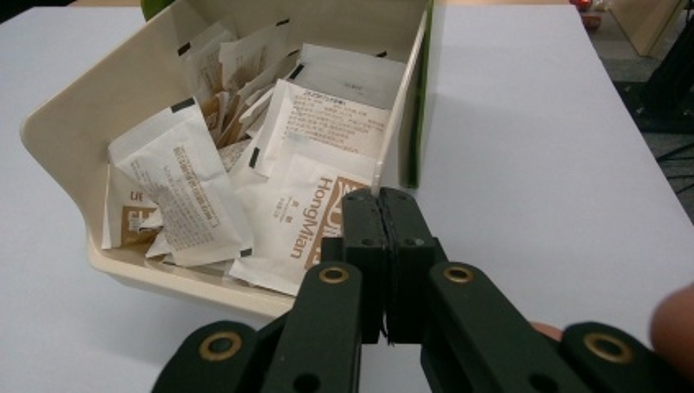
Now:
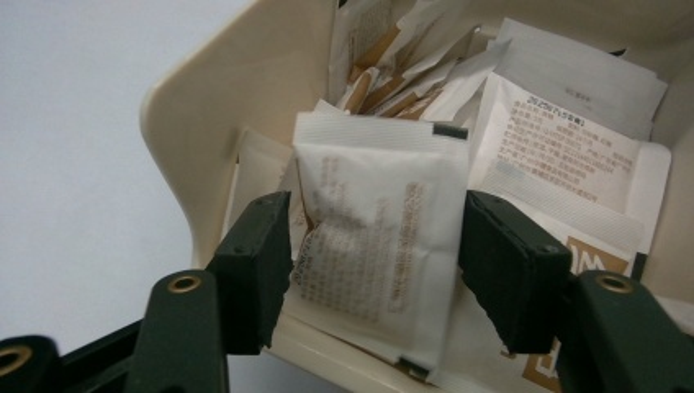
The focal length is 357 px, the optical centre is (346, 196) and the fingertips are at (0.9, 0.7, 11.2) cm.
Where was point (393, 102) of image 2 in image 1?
[237, 113]
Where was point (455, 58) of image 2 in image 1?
[279, 75]
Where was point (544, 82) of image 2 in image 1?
[329, 81]
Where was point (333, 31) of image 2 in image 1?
[183, 72]
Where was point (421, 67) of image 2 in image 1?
[249, 85]
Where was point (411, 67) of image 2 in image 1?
[244, 87]
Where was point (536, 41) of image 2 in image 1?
[324, 56]
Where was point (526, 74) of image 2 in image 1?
[318, 78]
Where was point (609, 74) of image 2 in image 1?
[374, 69]
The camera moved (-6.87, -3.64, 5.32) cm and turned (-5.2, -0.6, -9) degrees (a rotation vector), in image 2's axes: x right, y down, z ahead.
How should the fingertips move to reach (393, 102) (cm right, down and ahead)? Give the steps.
Match in image 1: (237, 113)
Lens distortion: small
Corrected for the turn = (237, 113) rotated by (5.2, 0.6, 9) degrees = (255, 62)
Shift in x = 255 - 393 = -138 px
Pixels from centre = 255 - 346 = -91 px
Depth = (focal length * move right - pixels from centre * move ahead) / shift = (357 * (-6.87) - (-91) * 5.32) / (-138) = (-2452.59 - (-484.12)) / (-138) = -1968.47 / (-138) = 14.3 cm
Right of the camera = (x - centre x) * depth / focal length = (393 - 346) * 14.3 / 357 = 1.9 cm
Down from the camera = (y - centre y) * depth / focal length = (102 - 196) * 14.3 / 357 = -3.8 cm
Offset = (right, down, depth) - fingertips = (1.9, -3.8, 14.3) - (0.9, 0.7, 11.2) = (1.0, -4.5, 3.1) cm
Is that point where the fingertips would close? no
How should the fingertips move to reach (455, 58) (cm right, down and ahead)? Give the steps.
Match in image 1: (279, 75)
Lens distortion: small
Corrected for the turn = (279, 75) rotated by (5.2, 0.6, 9) degrees = (303, 29)
Shift in x = 303 - 455 = -152 px
Pixels from centre = 303 - 346 = -43 px
Depth = (focal length * move right - pixels from centre * move ahead) / shift = (357 * (-6.87) - (-43) * 5.32) / (-152) = (-2452.59 - (-228.76)) / (-152) = -2223.83 / (-152) = 14.6 cm
Right of the camera = (x - centre x) * depth / focal length = (455 - 346) * 14.6 / 357 = 4.5 cm
Down from the camera = (y - centre y) * depth / focal length = (58 - 196) * 14.6 / 357 = -5.6 cm
Offset = (right, down, depth) - fingertips = (4.5, -5.6, 14.6) - (0.9, 0.7, 11.2) = (3.6, -6.3, 3.4) cm
Is that point where the fingertips would close? no
